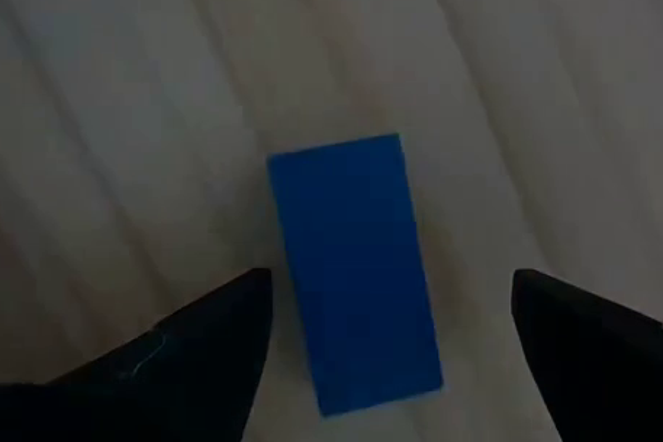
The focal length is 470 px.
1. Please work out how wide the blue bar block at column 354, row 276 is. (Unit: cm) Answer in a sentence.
A grasp on the blue bar block at column 354, row 276 requires a jaw opening of about 2.9 cm.
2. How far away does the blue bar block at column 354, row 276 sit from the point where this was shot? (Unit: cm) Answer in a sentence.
The blue bar block at column 354, row 276 appears at a camera distance of 10.4 cm.
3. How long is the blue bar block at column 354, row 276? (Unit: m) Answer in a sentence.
The longest visible dimension of the blue bar block at column 354, row 276 is 0.060 m.
